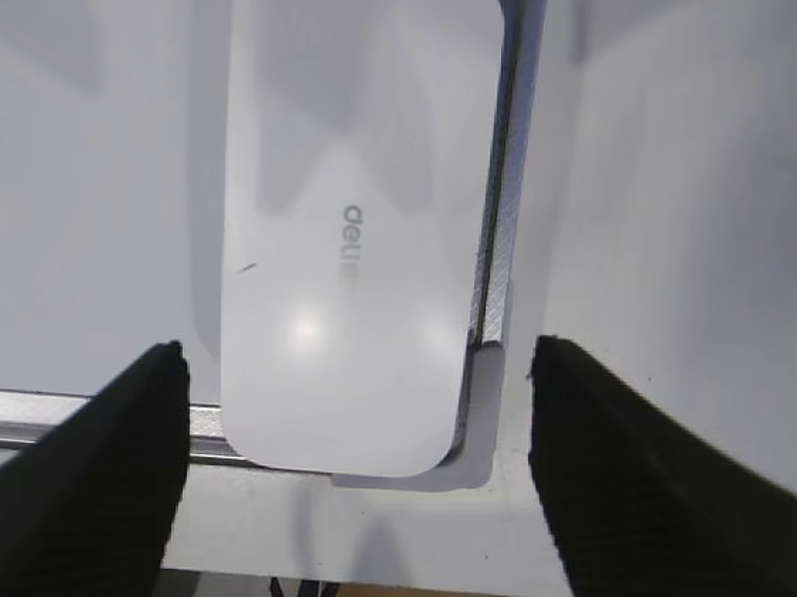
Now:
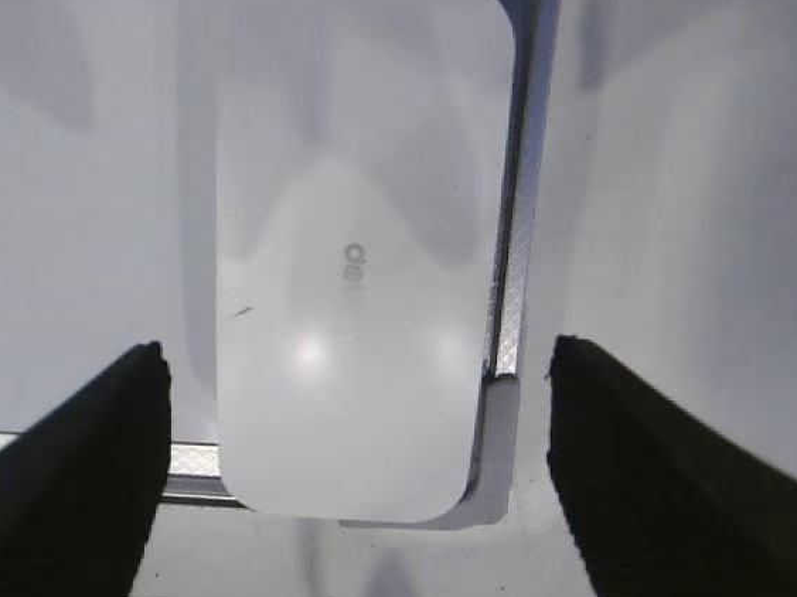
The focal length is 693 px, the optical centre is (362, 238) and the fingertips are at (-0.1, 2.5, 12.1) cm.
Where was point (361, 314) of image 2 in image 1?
[356, 284]
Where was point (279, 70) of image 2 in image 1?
[286, 43]
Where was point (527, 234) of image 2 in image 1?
[513, 208]
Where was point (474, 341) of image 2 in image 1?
[461, 311]
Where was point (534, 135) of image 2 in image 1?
[521, 114]
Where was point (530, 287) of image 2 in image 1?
[515, 263]
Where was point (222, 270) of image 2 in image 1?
[230, 230]
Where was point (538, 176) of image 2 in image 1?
[525, 153]
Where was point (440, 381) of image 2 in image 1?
[427, 351]
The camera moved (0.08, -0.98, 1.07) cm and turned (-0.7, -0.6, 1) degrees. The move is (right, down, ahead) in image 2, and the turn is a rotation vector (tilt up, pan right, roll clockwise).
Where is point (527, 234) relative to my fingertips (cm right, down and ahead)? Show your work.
In image 1: (513, 208)
Lens distortion: small
With the camera's turn undone = (513, 208) rotated by (0.7, 0.6, -1) degrees = (520, 197)
Parallax in y = 197 − 234 = -37 px
Pixels from centre = 197 − 238 = -41 px
Depth = (focal length × move down − pixels from centre × move ahead) / parallax = (693 × (-0.98) − (-41) × 1.07) / (-37) = (-679.14 − (-43.87)) / (-37) = -635.27 / (-37) = 17.2 cm
Right of the camera = (x − centre x) × depth / focal length = (527 − 362) × 17.2 / 693 = 4.1 cm
Down from the camera = (y − centre y) × depth / focal length = (234 − 238) × 17.2 / 693 = -0.1 cm
Offset = (right, down, depth) − fingertips = (4.1, -0.1, 17.2) − (-0.1, 2.5, 12.1) = (4.2, -2.6, 5.1) cm
Is that point where the fingertips would close? no
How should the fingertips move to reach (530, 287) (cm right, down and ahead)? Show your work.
In image 1: (515, 263)
Lens distortion: small
With the camera's turn undone = (515, 263) rotated by (0.7, 0.6, -1) degrees = (523, 252)
Parallax in y = 252 − 287 = -35 px
Pixels from centre = 252 − 238 = 14 px
Depth = (focal length × move down − pixels from centre × move ahead) / parallax = (693 × (-0.98) − 14 × 1.07) / (-35) = (-679.14 − 14.98) / (-35) = -694.12 / (-35) = 19.8 cm
Right of the camera = (x − centre x) × depth / focal length = (530 − 362) × 19.8 / 693 = 4.8 cm
Down from the camera = (y − centre y) × depth / focal length = (287 − 238) × 19.8 / 693 = 1.4 cm
Offset = (right, down, depth) − fingertips = (4.8, 1.4, 19.8) − (-0.1, 2.5, 12.1) = (4.9, -1.1, 7.7) cm
Is that point where the fingertips would close? no
